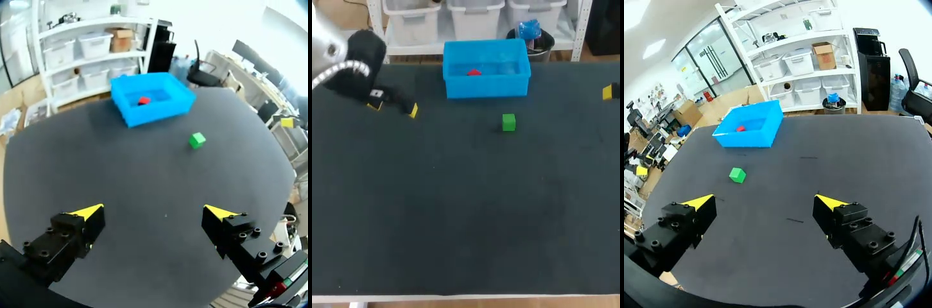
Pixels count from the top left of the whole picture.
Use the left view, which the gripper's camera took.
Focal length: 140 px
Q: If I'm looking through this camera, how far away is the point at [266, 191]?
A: About 34.6 cm.
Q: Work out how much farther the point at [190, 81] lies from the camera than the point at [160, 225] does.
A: About 111.8 cm.
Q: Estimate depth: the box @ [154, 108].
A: About 34.5 cm.
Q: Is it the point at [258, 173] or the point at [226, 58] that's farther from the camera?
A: The point at [226, 58].
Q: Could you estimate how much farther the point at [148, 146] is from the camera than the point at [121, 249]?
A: About 13.9 cm.
